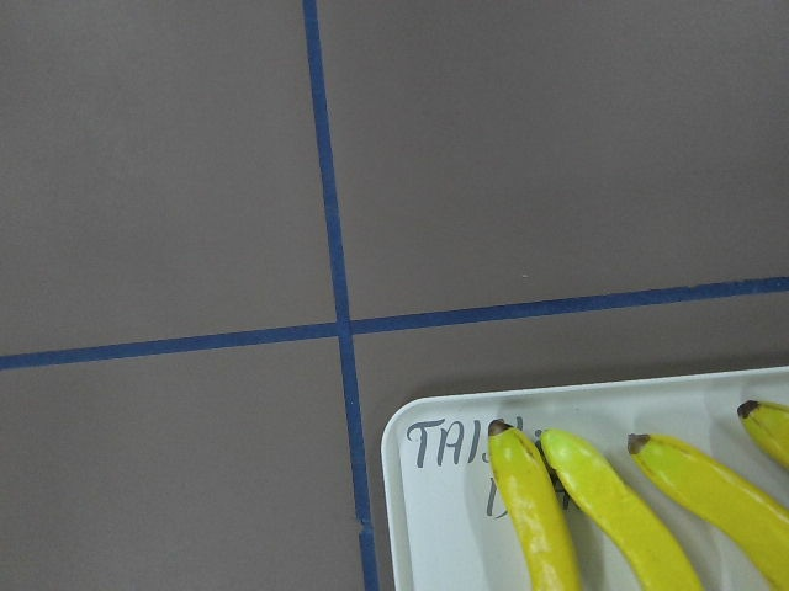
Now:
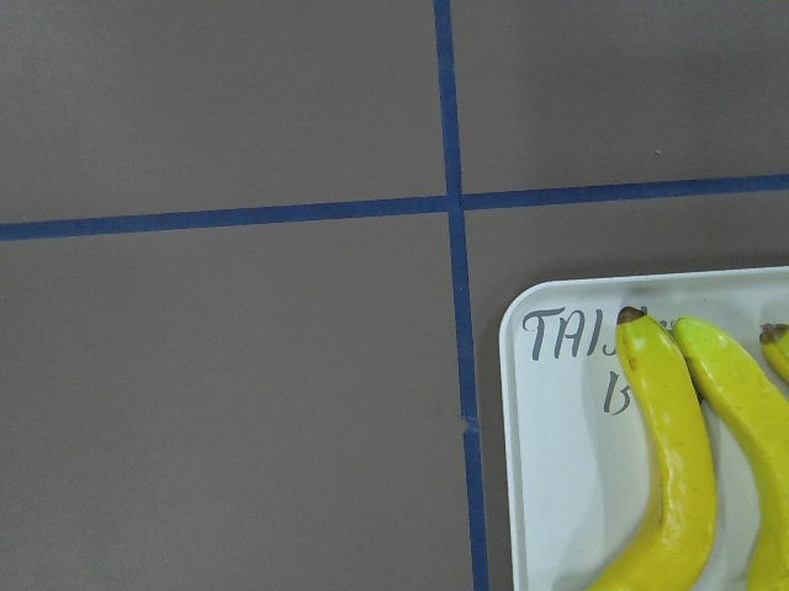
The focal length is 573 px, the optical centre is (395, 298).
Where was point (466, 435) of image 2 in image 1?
[362, 536]
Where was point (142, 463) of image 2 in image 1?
[85, 558]
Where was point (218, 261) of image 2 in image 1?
[146, 385]
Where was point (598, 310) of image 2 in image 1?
[476, 421]
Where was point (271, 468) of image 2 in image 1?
[191, 565]
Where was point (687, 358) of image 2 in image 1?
[550, 469]
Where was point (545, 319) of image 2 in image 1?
[427, 430]
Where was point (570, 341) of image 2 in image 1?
[451, 450]
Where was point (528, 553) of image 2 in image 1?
out of view
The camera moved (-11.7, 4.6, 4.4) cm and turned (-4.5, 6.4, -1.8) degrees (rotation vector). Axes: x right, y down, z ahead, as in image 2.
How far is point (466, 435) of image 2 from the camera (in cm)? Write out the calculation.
Same point in image 1: (362, 536)
Lens distortion: small
Corrected for the turn = (362, 536) rotated by (4.5, -6.4, 1.8) degrees = (292, 485)
Disparity in x = 292 − 466 = -174 px
Pixels from centre = 292 − 395 = -103 px
Depth = (focal length × move right − pixels from centre × move ahead) / disparity = (573 × (-11.7) − (-103) × 4.4) / (-174) = (-6704.1 − (-453.2)) / (-174) = -6250.9 / (-174) = 35.9 cm
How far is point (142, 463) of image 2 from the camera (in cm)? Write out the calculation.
Same point in image 1: (85, 558)
Lens distortion: small
Corrected for the turn = (85, 558) rotated by (4.5, -6.4, 1.8) degrees = (1, 510)
Disparity in x = 1 − 142 = -141 px
Pixels from centre = 1 − 395 = -394 px
Depth = (focal length × move right − pixels from centre × move ahead) / disparity = (573 × (-11.7) − (-394) × 4.4) / (-141) = (-6704.1 − (-1733.6)) / (-141) = -4970.5 / (-141) = 35.3 cm
